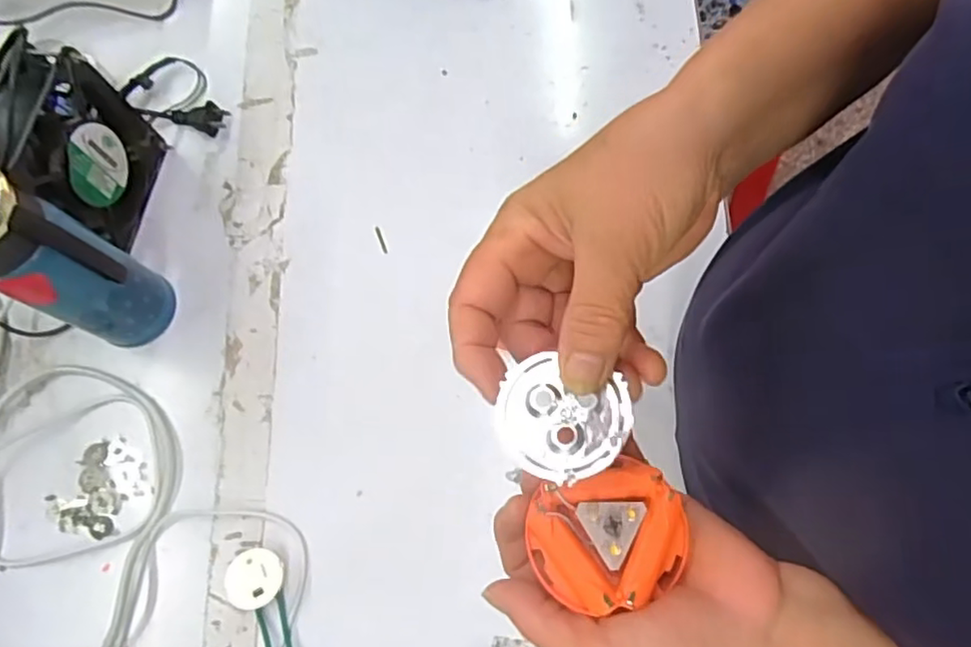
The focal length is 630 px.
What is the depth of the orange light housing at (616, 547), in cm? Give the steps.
Edges: (523, 537), (690, 537)
Real size ≈ 6.7 cm
Apparent size = 690 - 523 = 167 px
Distance = focal length · real size / apparent size = 630 · 6.7 / 167 = 25.3 cm
